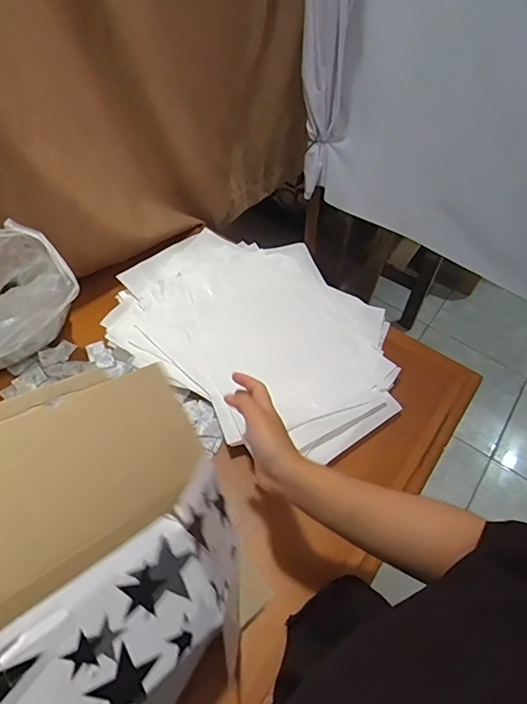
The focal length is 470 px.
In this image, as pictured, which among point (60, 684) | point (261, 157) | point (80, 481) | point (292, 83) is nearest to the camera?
point (60, 684)

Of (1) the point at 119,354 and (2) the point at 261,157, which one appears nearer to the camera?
(1) the point at 119,354

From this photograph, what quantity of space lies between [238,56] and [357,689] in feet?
3.168

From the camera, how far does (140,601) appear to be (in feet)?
1.300

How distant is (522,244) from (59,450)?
2.854ft

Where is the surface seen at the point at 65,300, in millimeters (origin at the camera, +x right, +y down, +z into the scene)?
(-244, -64, 578)

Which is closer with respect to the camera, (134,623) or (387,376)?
(134,623)

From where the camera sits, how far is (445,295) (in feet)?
5.884

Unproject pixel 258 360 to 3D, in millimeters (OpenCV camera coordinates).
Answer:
(-8, 13, 728)

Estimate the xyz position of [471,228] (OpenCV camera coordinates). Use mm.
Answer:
(416, -247, 940)

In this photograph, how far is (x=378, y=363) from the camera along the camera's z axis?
74.4 centimetres

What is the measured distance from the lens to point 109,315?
0.768 m

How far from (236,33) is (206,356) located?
1.930 ft

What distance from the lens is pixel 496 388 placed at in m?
1.627

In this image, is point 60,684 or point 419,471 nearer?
point 60,684

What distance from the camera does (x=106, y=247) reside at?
0.835 meters

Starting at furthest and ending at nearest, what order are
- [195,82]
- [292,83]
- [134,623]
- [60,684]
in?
[292,83]
[195,82]
[134,623]
[60,684]

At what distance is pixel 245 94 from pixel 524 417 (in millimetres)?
1224

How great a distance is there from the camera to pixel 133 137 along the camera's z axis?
0.763 metres

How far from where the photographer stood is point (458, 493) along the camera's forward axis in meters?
1.402

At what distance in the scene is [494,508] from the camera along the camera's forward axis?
1.363 metres

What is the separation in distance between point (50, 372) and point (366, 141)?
84.4cm

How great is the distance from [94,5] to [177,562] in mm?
675
